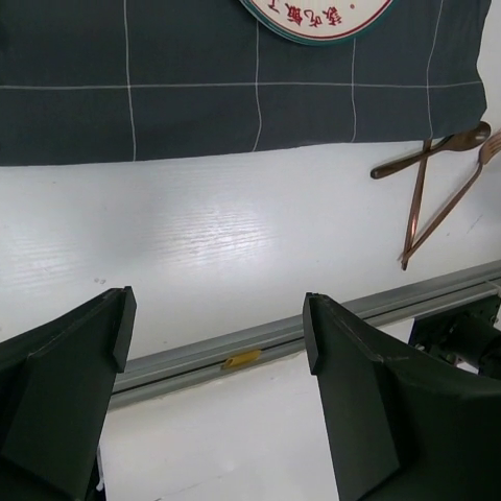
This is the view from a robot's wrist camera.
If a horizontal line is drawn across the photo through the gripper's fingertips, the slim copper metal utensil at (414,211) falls above it.
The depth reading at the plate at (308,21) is 0.31 m.
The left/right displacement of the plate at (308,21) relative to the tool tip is 0.06 m to the right.
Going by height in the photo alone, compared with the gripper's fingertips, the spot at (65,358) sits lower.
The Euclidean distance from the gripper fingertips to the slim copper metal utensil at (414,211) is 0.38 m.
